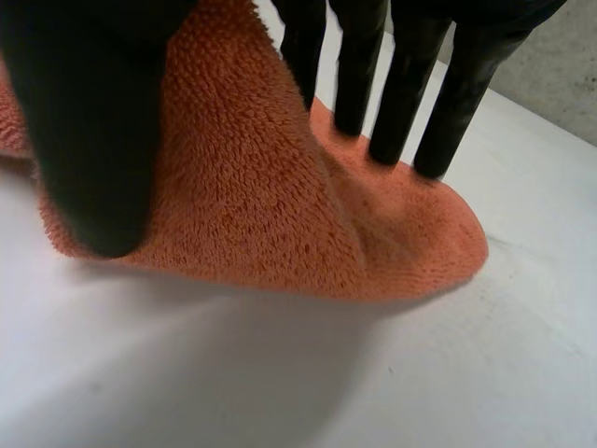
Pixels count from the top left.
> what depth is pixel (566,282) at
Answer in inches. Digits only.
9.0
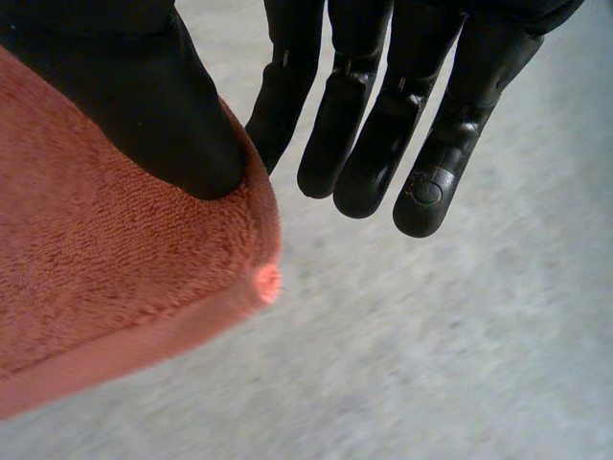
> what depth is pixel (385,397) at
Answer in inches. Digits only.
23.9
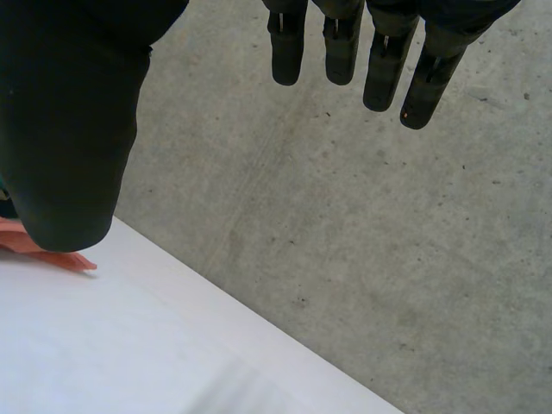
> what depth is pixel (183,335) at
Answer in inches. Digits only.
20.0
